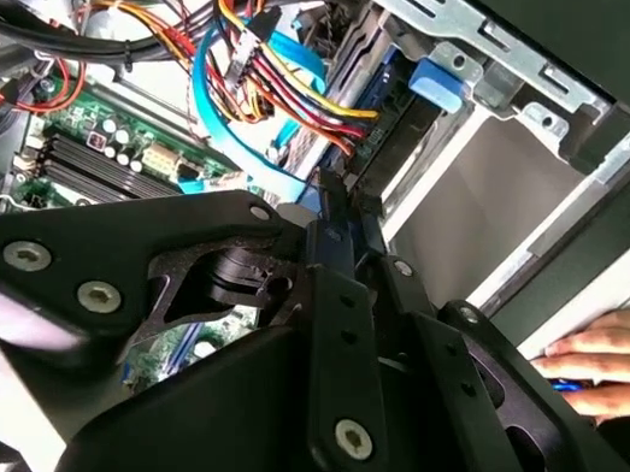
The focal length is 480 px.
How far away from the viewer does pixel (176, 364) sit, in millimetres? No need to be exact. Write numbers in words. Four hundred eight millimetres.
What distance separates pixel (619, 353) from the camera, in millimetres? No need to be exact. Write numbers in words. Three hundred sixty-nine millimetres.
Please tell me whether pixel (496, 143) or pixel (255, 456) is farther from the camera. Pixel (496, 143).
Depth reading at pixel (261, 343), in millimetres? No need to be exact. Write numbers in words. Eighty-three millimetres.
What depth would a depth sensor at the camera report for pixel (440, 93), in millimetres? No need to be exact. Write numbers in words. One hundred forty-four millimetres.
